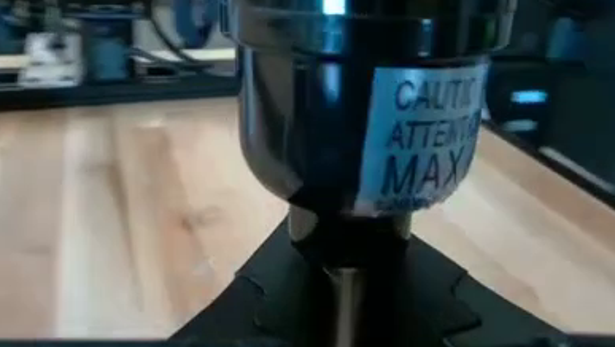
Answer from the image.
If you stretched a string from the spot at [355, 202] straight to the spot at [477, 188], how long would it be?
Just about 37 centimeters.
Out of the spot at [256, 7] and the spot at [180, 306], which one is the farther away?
My answer is the spot at [180, 306].
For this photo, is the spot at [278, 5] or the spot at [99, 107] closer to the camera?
That would be the spot at [278, 5].
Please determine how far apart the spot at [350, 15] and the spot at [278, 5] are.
Somewhere around 1 centimeter.
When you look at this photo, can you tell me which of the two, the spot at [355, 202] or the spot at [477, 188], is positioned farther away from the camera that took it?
The spot at [477, 188] is further.
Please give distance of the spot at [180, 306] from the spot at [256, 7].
That's roughly 24 centimeters.
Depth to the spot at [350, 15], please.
I'd estimate 6 centimeters.
